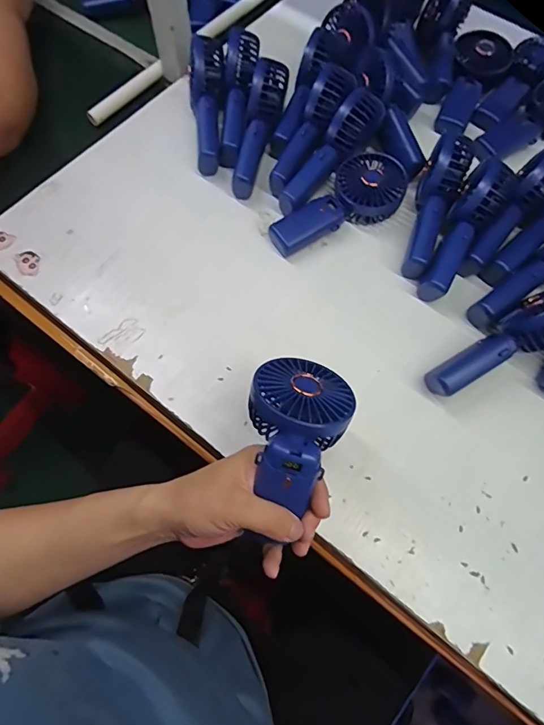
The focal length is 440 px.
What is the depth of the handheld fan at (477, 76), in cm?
62.7
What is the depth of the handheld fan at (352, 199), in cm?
53.8
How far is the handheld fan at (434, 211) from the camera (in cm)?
52.9
